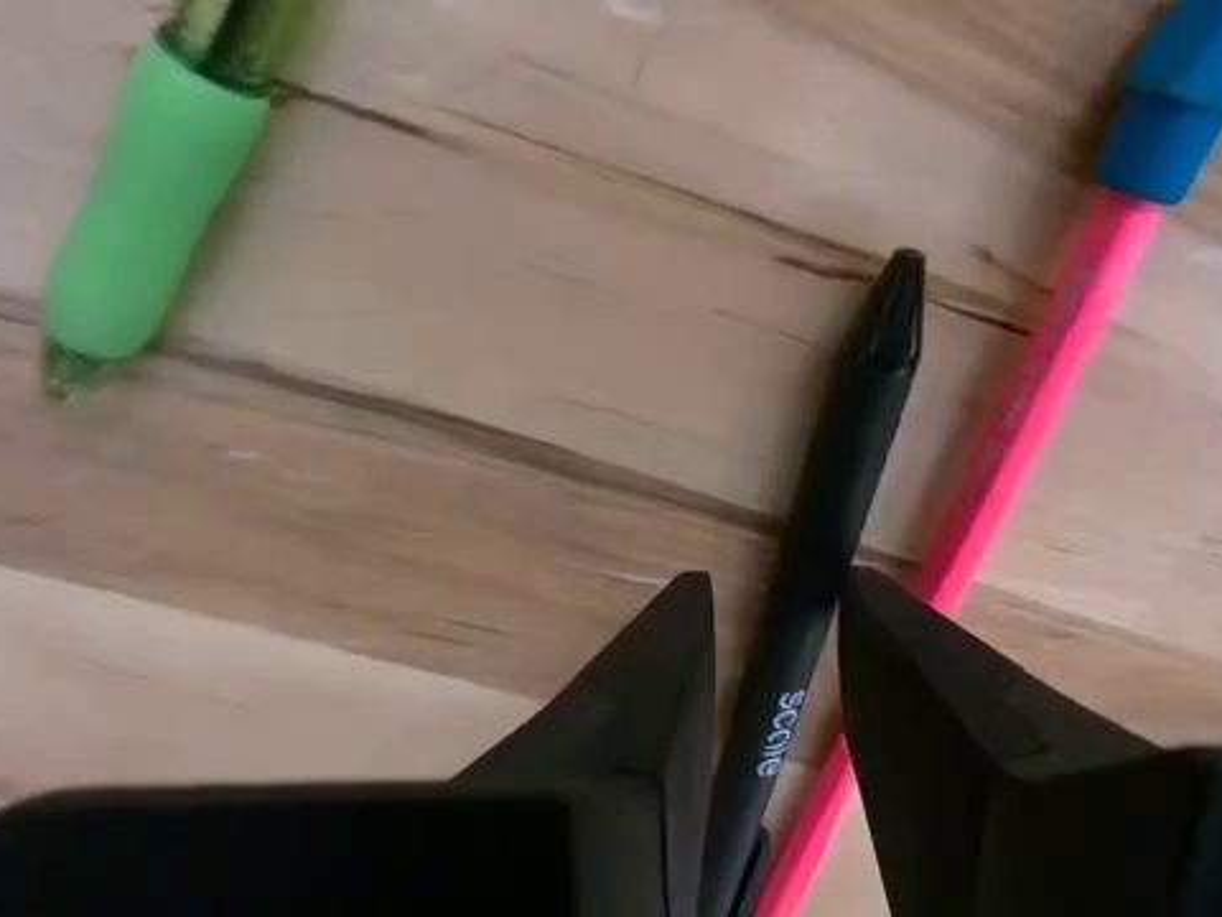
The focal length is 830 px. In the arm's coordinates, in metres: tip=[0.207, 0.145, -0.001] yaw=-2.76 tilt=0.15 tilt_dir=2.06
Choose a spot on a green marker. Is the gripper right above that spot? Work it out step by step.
Green marker: pixel (151, 189)
Spot straight below the gripper: (765, 558)
Error right in the image ≈ -0.066 m
Error up in the image ≈ 0.053 m
Image right, in the arm's axes = (cos(yaw), sin(yaw)) = (cos(-2.76), sin(-2.76)) = (-0.928, -0.372)
Image up, in the arm's axes = (-sin(yaw), cos(yaw)) = (0.372, -0.928)
Move = error right * image right + error up * image up = -0.066 * (-0.928, -0.372) + 0.053 * (0.372, -0.928) = (0.081, -0.025) m
New position = tip + move = (0.207, 0.145) + (0.081, -0.025) = (0.288, 0.120) m
Distance to move = sqrt(0.081^2 + (-0.025)^2) = 0.085 m
Lined up (within 0.02 m)? 0.085 >= 0.02, so no
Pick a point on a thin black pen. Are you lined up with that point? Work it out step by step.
Thin black pen: pixel (828, 520)
Spot straight below the gripper: (765, 558)
Error right in the image ≈ 0.008 m
Error up in the image ≈ 0.009 m
Image right, in the arm's axes = (cos(yaw), sin(yaw)) = (cos(-2.76), sin(-2.76)) = (-0.928, -0.372)
Image up, in the arm's axes = (-sin(yaw), cos(yaw)) = (0.372, -0.928)
Move = error right * image right + error up * image up = 0.008 * (-0.928, -0.372) + 0.009 * (0.372, -0.928) = (-0.004, -0.011) m
New position = tip + move = (0.207, 0.145) + (-0.004, -0.011) = (0.203, 0.134) m
Distance to move = sqrt((-0.004)^2 + (-0.011)^2) = 0.012 m
Lined up (within 0.02 m)? 0.012 < 0.02, so yes
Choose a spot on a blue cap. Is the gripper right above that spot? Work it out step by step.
Blue cap: pixel (1172, 120)
Spot straight below the gripper: (765, 558)
Error right in the image ≈ 0.041 m
Error up in the image ≈ 0.059 m
Image right, in the arm's axes = (cos(yaw), sin(yaw)) = (cos(-2.76), sin(-2.76)) = (-0.928, -0.372)
Image up, in the arm's axes = (-sin(yaw), cos(yaw)) = (0.372, -0.928)
Move = error right * image right + error up * image up = 0.041 * (-0.928, -0.372) + 0.059 * (0.372, -0.928) = (-0.016, -0.070) m
New position = tip + move = (0.207, 0.145) + (-0.016, -0.070) = (0.191, 0.075) m
Distance to move = sqrt((-0.016)^2 + (-0.070)^2) = 0.072 m
Lined up (within 0.02 m)? 0.072 >= 0.02, so no
